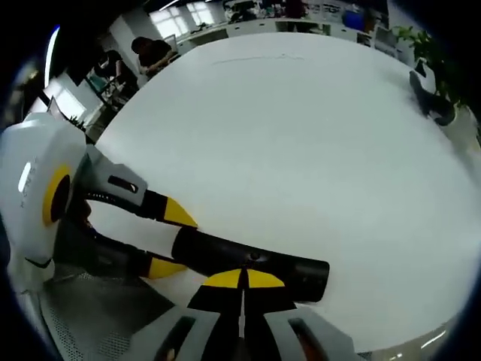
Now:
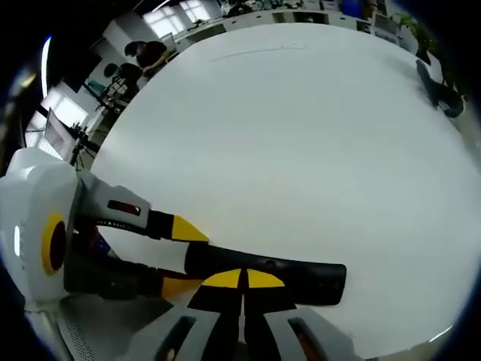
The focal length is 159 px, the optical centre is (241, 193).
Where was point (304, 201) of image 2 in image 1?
[289, 197]
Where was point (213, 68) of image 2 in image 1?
[212, 71]
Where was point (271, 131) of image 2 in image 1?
[262, 132]
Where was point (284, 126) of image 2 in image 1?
[274, 128]
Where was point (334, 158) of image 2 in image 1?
[320, 158]
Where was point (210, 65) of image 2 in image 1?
[210, 68]
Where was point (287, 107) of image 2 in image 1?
[279, 111]
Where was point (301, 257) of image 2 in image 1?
[285, 250]
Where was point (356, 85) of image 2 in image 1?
[348, 94]
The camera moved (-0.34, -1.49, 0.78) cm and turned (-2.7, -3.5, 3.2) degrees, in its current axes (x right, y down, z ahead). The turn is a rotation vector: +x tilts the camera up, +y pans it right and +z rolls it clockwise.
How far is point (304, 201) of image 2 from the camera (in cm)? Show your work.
Same point in image 1: (289, 197)
Lens distortion: small
Without the rotation = (289, 197) rotated by (2.7, 3.5, -3.2) degrees = (300, 186)
Parallax in y = 186 - 201 = -15 px
Pixels from centre = 186 - 193 = -7 px
Depth = (focal length * move down - pixels from centre * move ahead) / parallax = (159 * (-1.49) - (-7) * 0.78) / (-15) = (-236.91 - (-5.46)) / (-15) = -231.45 / (-15) = 15.4 cm
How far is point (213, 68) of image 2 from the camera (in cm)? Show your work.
Same point in image 1: (212, 71)
Lens distortion: too large to triangulate
Depth: about 33.2 cm
